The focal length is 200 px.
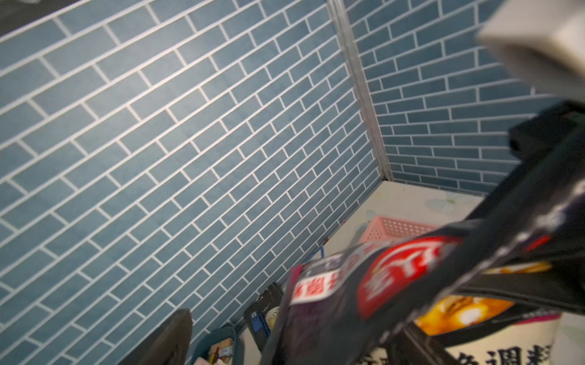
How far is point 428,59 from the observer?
1.768ft

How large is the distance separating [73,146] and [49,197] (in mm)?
102

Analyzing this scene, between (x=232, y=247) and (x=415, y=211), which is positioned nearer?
(x=232, y=247)

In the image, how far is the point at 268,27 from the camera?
1.849 ft

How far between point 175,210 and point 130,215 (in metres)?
0.091

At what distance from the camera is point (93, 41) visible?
396 mm

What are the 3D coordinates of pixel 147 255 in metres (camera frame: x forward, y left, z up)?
(0.504, 0.341, -0.141)

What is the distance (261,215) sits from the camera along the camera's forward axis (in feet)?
2.181

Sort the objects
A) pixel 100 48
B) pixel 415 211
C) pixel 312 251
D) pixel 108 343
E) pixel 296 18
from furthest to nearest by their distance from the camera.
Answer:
pixel 312 251
pixel 415 211
pixel 296 18
pixel 108 343
pixel 100 48

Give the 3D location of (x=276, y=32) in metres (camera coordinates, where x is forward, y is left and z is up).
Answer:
(0.577, 0.027, 0.427)

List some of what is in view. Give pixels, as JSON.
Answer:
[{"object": "red round logo", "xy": [396, 284]}]

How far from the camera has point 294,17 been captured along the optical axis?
0.595 metres

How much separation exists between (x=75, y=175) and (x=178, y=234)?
232 mm

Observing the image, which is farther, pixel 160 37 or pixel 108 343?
pixel 108 343

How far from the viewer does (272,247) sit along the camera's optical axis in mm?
712

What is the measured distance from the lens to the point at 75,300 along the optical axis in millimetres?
441

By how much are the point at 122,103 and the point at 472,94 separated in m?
0.816

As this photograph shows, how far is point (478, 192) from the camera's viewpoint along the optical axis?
25.97 inches
